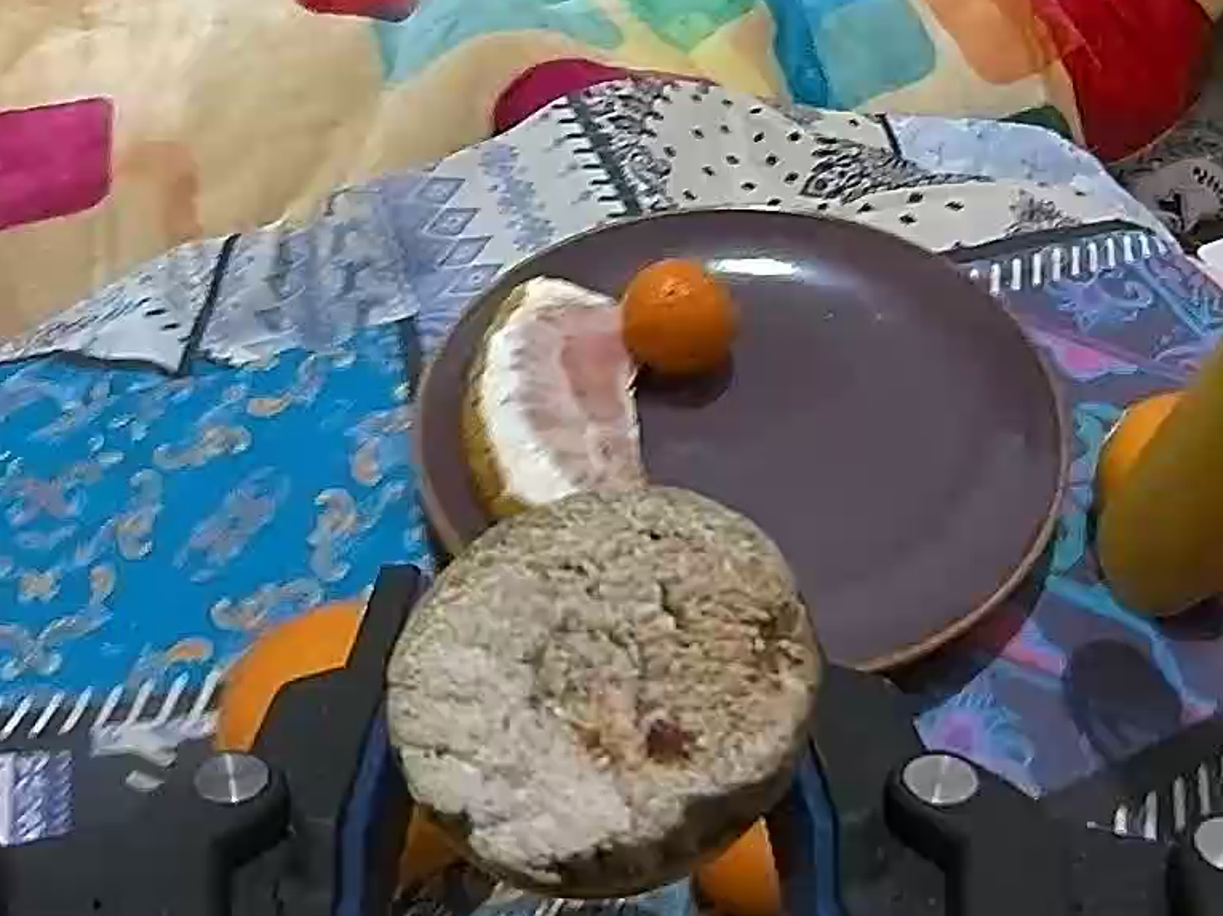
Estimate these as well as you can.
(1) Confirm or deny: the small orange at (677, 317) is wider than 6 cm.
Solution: no
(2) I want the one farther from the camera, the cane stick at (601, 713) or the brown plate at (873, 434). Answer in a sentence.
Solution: Ranking the cane stick at (601, 713) and the brown plate at (873, 434) by depth, the farther comes out as the brown plate.
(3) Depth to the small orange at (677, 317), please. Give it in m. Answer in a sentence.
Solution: The camera sees the small orange at (677, 317) at a depth of 0.303 m.
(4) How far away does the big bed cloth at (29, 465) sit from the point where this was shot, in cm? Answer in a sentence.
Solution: The distance between the lens and the big bed cloth at (29, 465) is 29.8 cm.
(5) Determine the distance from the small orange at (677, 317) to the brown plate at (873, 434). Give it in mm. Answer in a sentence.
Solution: The brown plate at (873, 434) lies at a distance from the small orange at (677, 317) of about 72 mm.
